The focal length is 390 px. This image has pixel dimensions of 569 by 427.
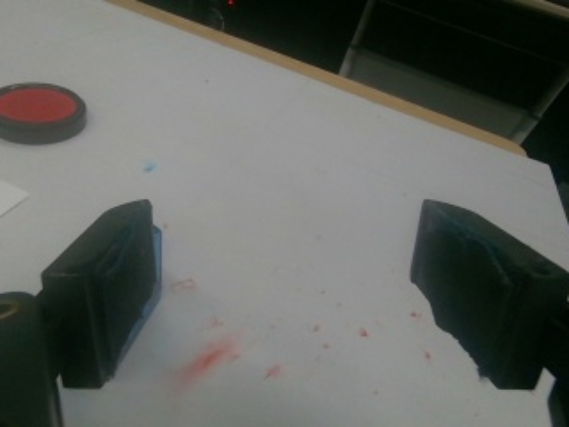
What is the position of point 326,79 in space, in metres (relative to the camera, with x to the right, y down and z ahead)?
(0.056, -0.184, 0.534)

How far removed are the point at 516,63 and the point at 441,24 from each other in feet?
0.986

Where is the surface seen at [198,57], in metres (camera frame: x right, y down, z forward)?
(-0.100, -0.181, 0.441)

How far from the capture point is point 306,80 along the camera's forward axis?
1.522 ft

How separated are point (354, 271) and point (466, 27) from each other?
1520 mm

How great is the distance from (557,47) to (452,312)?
168.3 cm

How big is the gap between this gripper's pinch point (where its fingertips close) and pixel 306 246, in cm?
14.5

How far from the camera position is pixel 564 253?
0.333 m

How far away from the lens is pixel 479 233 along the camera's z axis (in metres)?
0.081

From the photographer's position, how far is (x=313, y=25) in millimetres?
1697

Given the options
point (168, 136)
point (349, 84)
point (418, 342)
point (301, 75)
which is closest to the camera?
point (418, 342)

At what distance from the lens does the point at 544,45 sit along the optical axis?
139.5cm

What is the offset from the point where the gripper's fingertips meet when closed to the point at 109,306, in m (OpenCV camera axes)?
(-0.031, 0.010, -0.045)

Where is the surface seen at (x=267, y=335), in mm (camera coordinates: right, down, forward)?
(-9, 63, 199)

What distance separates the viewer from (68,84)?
1.077 ft

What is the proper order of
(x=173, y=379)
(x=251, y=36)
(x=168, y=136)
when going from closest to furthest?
1. (x=173, y=379)
2. (x=168, y=136)
3. (x=251, y=36)

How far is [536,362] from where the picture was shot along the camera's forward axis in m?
0.073

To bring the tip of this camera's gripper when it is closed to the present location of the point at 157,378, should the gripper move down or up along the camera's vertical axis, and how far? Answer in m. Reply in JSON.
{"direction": "down", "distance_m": 0.067}

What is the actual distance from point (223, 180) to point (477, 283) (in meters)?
0.225

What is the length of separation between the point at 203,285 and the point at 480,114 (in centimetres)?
168.3

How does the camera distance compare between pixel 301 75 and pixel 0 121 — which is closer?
pixel 0 121

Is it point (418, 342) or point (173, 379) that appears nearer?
point (173, 379)

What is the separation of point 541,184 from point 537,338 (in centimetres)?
42.0

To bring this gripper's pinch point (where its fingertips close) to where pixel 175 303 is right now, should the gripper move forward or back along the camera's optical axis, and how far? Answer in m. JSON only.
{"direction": "forward", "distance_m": 0.085}

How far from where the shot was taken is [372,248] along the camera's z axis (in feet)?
0.895

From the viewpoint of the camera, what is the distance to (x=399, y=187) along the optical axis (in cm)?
34.0

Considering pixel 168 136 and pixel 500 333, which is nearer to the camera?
pixel 500 333
